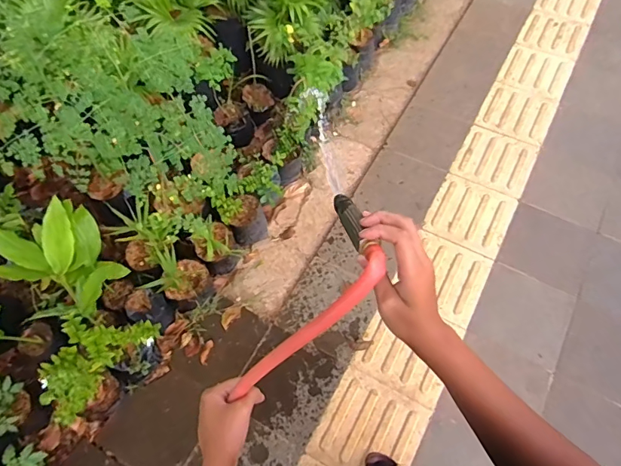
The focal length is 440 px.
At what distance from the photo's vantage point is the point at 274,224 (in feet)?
5.596

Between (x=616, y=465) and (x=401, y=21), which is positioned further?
(x=401, y=21)

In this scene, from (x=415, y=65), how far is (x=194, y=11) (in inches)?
39.46

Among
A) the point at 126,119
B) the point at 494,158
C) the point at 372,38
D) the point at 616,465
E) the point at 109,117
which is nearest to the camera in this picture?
the point at 109,117

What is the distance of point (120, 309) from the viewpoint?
1449 millimetres

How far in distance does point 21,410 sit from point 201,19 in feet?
4.622

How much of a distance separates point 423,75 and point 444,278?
977mm

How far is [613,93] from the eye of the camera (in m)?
1.839

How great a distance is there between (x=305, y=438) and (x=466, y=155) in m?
1.206

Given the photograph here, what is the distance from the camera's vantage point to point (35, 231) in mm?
1323

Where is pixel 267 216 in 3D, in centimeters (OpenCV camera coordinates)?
(-16.5, -6.3, 172.2)

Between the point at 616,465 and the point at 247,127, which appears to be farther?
the point at 247,127

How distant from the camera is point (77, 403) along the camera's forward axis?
1072 millimetres

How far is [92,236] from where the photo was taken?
1.386m

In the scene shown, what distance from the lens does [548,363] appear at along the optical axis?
55.43 inches

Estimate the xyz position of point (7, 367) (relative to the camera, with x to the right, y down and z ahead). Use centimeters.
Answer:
(-100.9, 44.8, 148.2)

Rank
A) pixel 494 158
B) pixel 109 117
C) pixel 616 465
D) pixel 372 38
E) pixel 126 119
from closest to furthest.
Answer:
pixel 109 117 → pixel 126 119 → pixel 616 465 → pixel 494 158 → pixel 372 38

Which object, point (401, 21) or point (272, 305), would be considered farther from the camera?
point (401, 21)

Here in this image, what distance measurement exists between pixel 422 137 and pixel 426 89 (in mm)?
290

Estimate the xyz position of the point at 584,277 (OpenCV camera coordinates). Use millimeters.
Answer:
(938, 151, 1523)

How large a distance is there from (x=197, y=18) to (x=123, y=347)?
1173 mm

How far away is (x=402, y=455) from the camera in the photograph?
1.299 m

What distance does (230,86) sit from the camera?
1.821 meters
